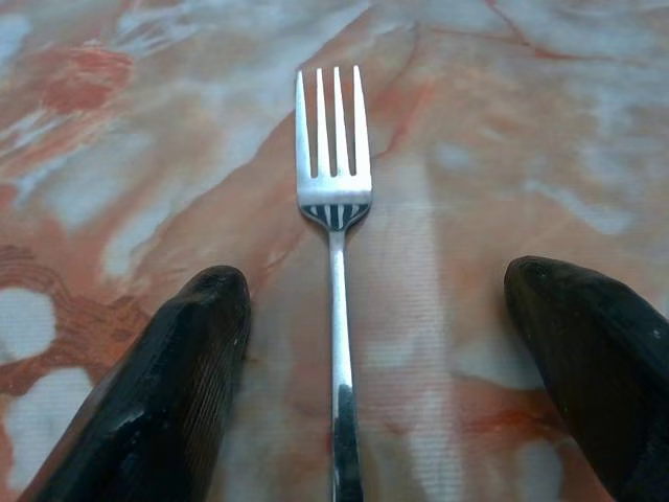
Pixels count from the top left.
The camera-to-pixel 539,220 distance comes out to 0.126m.
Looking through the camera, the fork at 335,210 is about 0.127m away.
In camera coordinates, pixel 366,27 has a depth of 0.181m.
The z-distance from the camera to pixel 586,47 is 0.169m.
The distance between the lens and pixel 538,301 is 0.086m.
